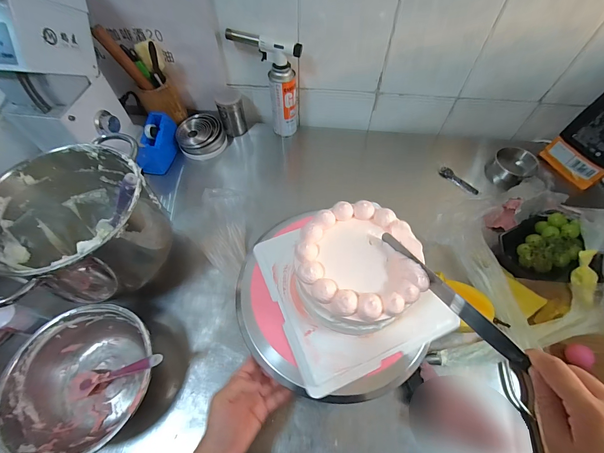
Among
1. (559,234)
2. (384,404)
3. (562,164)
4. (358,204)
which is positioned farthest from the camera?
(562,164)

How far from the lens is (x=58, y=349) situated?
0.475 meters

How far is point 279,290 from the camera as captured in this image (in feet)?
1.369

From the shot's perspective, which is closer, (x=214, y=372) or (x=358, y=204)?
(x=358, y=204)

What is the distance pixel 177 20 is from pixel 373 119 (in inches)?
20.61

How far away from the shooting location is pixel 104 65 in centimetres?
72.2

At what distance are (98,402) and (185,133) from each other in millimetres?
591

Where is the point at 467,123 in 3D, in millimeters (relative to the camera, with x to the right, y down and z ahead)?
(454, -283, 790)

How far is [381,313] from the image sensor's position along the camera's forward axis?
0.314 metres

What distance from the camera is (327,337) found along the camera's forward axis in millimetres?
383

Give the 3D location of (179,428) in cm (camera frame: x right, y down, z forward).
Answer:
(-19.5, 32.1, 45.7)

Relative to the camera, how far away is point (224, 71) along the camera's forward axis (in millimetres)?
710

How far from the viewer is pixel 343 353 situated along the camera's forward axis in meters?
0.379

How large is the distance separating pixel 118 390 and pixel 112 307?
0.145 metres

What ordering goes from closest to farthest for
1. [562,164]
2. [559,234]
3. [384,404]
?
[384,404], [559,234], [562,164]

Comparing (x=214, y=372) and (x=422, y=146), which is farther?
(x=422, y=146)

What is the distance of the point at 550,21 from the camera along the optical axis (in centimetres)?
57.2

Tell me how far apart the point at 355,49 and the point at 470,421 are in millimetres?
756

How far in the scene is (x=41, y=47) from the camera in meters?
0.499

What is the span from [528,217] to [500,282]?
21.6 centimetres

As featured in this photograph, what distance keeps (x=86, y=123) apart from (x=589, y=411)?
2.771 feet

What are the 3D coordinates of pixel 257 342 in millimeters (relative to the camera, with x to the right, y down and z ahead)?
(-62, 163, 403)

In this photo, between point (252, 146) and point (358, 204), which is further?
point (252, 146)
